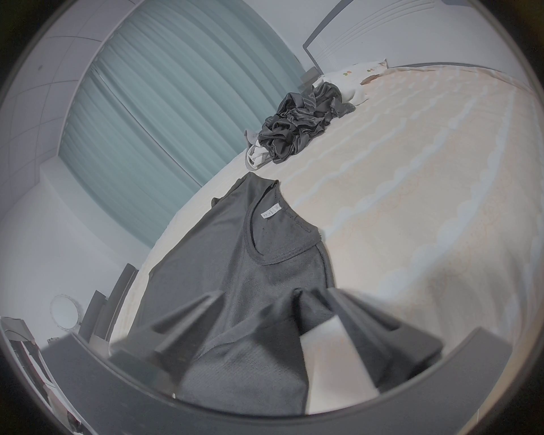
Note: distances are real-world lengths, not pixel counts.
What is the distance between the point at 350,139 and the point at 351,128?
60 mm

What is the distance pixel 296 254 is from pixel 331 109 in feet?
1.448

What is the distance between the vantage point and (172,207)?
1749 mm

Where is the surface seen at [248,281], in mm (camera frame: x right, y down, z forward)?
(-26, 73, 156)

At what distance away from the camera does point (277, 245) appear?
170 mm

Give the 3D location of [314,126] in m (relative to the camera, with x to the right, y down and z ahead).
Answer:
(0.105, -0.226, 0.320)

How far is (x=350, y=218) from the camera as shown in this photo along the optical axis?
5.22 inches

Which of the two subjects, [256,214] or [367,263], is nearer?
[367,263]

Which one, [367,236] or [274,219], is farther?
[274,219]

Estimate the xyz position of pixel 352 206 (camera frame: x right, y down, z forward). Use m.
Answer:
(0.084, -0.011, 0.140)

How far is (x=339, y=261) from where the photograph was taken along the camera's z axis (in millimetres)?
113

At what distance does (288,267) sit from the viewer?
138 millimetres

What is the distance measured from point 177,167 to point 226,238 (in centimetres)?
169.9

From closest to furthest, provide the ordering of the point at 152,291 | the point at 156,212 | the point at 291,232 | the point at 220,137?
the point at 291,232 → the point at 152,291 → the point at 220,137 → the point at 156,212

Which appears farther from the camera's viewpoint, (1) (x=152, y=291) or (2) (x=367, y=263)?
(1) (x=152, y=291)

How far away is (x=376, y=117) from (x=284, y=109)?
0.273 metres

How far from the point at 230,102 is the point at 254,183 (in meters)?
1.430

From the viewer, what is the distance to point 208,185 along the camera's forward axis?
1.067 metres

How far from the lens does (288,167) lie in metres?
0.308

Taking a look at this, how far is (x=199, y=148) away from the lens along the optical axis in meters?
1.407

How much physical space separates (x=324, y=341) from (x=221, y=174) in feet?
3.484

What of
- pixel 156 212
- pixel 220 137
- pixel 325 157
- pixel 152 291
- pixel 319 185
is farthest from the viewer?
pixel 156 212

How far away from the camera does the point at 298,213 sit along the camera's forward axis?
18.8 cm
